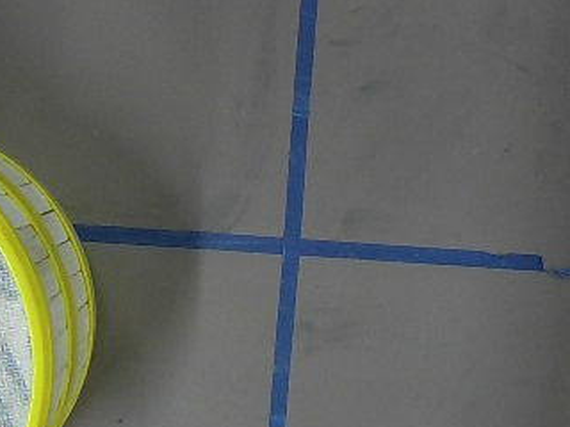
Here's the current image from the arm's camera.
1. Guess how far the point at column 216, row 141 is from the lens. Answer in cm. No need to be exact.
48 centimetres.
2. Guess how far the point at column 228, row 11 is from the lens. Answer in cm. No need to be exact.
47 centimetres.
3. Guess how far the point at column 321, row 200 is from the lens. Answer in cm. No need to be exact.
48 centimetres.
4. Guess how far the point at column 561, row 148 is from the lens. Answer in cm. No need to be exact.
49 centimetres.
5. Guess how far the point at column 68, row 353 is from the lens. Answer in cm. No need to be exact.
39 centimetres.
